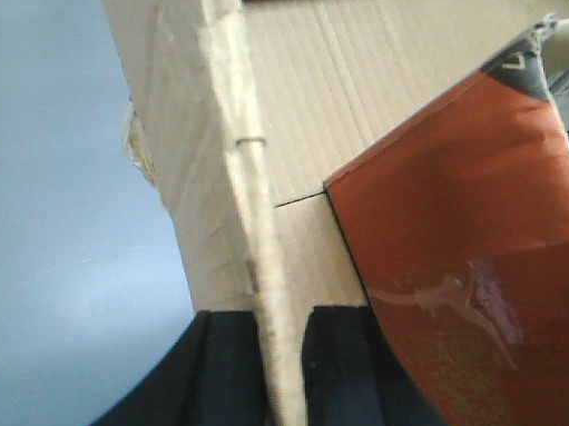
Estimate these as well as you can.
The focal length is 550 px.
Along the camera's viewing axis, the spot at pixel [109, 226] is 1067 millimetres out.
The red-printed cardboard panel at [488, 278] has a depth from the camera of 205 millimetres.
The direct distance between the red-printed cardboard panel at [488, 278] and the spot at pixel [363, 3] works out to 186 millimetres.
